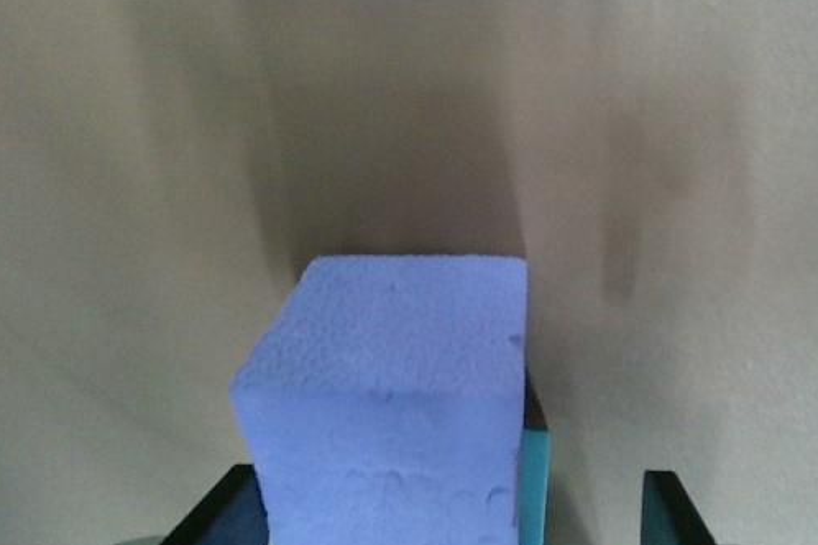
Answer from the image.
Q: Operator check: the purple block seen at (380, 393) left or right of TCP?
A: left
